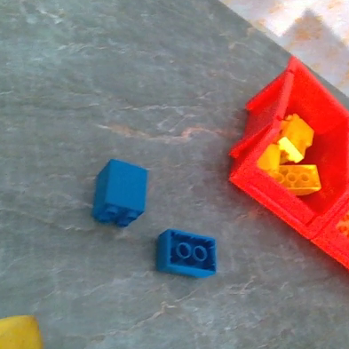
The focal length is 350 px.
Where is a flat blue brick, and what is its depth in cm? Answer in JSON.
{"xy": [185, 253], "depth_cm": 29.5}
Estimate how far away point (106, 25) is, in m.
0.36
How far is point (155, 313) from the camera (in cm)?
27.8
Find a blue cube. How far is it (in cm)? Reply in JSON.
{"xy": [119, 192], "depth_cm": 26.3}
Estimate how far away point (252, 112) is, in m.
0.45
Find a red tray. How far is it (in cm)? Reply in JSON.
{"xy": [281, 202], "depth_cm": 36.6}
